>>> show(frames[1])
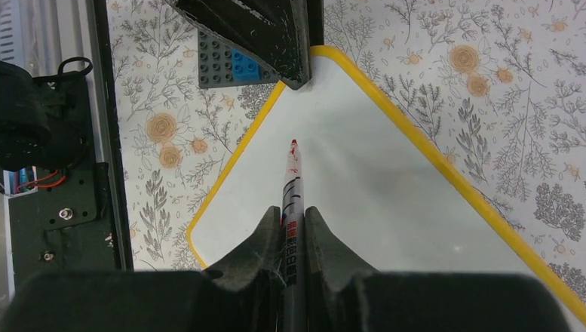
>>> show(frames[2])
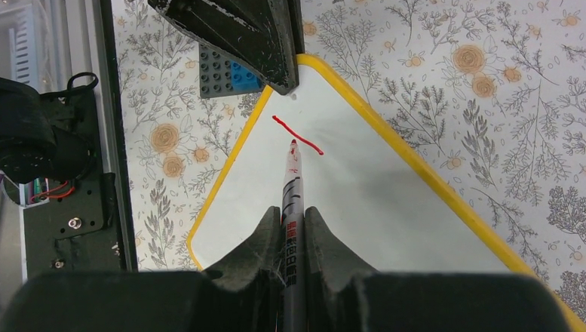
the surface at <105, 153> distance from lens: 432 mm
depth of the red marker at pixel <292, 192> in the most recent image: 152 mm
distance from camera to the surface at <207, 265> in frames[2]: 347 mm
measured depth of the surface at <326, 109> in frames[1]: 202 mm
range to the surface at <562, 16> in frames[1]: 436 mm
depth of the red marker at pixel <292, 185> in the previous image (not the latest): 157 mm
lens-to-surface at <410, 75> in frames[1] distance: 425 mm
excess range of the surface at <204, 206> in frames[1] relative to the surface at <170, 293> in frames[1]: 285 mm
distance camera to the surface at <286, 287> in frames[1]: 107 mm
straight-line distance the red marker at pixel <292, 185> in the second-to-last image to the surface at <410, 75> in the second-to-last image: 334 mm
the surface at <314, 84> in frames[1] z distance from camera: 201 mm
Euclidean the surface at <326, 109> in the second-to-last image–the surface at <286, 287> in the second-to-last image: 123 mm
